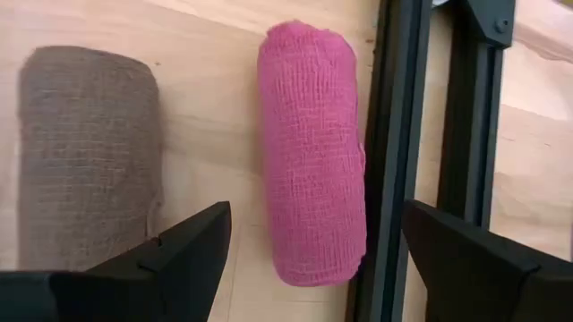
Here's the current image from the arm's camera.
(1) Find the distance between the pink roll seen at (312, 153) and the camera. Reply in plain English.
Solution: The depth is 0.104 m.
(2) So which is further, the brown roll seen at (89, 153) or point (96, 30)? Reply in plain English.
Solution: Point (96, 30) is the farther one.
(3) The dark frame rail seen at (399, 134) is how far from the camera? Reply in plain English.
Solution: Its depth is about 0.141 m.
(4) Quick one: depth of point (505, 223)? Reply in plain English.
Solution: Somewhere near 0.169 m.
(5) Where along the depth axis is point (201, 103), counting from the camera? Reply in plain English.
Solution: Looks like 0.129 m.
